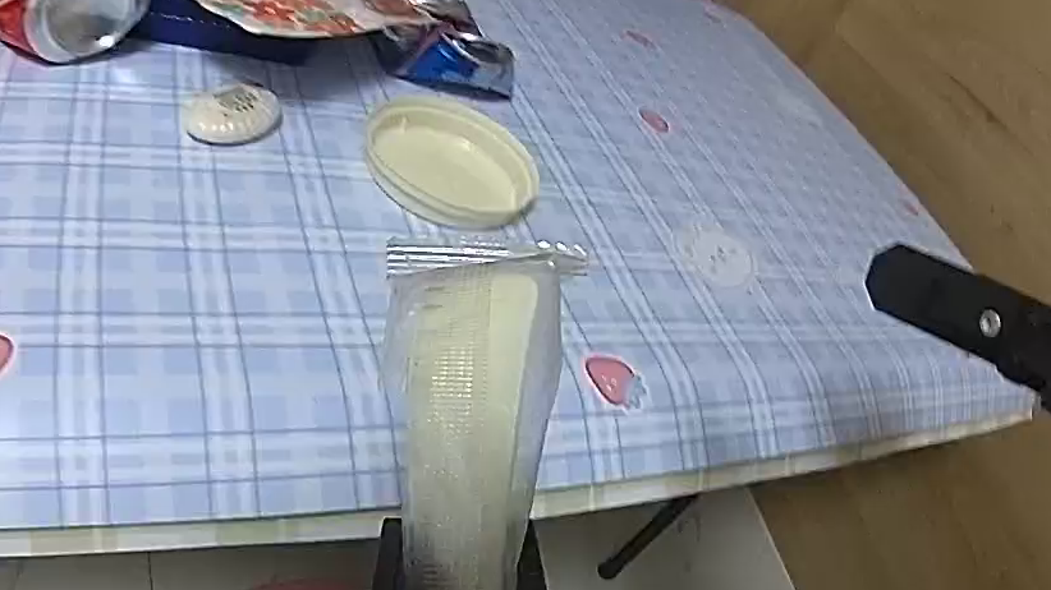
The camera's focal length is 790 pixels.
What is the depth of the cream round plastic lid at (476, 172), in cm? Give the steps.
Real size ~ 9.1 cm
Edge pixels: (366, 136), (537, 193)
Apparent size = sqrt((537 - 366)**2 + (193 - 136)**2) = 180 px
Depth = focal length * real size / apparent size = 790 * 9.1 / 180 = 39.9 cm
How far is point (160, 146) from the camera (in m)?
0.331
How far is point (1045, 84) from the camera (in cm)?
63.2
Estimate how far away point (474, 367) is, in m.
0.119
